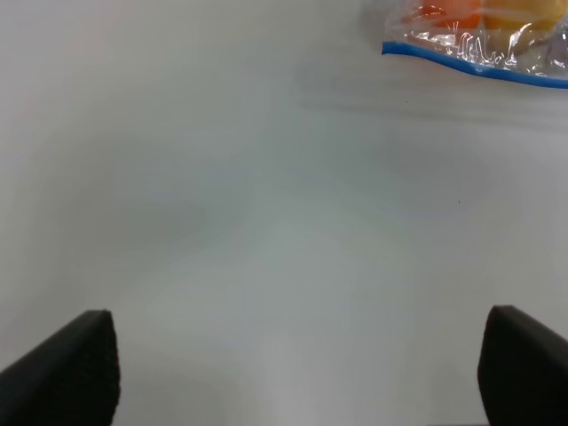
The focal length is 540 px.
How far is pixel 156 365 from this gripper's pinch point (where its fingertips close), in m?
0.26

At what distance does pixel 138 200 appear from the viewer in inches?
16.83

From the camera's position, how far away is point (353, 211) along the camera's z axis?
1.429 ft

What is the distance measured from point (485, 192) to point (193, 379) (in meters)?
0.28

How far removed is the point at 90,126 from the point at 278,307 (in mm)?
230

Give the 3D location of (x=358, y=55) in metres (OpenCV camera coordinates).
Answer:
(0.068, -0.158, 0.532)

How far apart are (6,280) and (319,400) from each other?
23.3 centimetres

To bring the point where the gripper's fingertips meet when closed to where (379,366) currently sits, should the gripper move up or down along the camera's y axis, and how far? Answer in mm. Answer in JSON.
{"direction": "down", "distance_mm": 71}

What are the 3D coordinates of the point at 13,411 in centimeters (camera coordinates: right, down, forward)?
(-4.1, 2.9, 8.2)

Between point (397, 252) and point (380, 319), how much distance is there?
0.195 ft

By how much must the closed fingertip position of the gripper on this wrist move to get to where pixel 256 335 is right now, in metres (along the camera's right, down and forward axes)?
(-0.026, 0.052, 0.247)

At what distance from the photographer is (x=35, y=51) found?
1.654 ft

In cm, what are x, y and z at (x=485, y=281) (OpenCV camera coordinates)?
(14.8, 4.9, 40.7)

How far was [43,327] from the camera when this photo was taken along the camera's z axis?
364 millimetres

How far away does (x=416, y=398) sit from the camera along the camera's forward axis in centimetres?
35.3

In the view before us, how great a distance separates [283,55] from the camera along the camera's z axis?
1.727 feet

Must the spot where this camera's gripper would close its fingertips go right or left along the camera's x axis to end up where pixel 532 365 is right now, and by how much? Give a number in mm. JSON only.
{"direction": "right", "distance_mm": 39}

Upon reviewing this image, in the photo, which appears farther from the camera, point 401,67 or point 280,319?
point 401,67

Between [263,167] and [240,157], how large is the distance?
0.02 meters

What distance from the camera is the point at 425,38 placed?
0.48 meters

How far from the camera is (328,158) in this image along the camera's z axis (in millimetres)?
463

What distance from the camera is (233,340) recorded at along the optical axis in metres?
0.37

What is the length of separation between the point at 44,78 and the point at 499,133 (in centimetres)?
41.1
